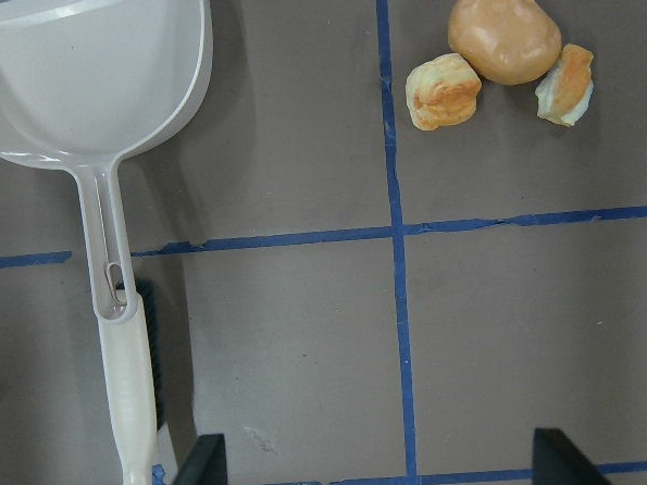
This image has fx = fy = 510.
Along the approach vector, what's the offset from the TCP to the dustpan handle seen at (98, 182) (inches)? Around 9.8 in
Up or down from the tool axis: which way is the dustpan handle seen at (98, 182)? Up
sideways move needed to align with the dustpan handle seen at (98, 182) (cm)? Left: 20.2 cm
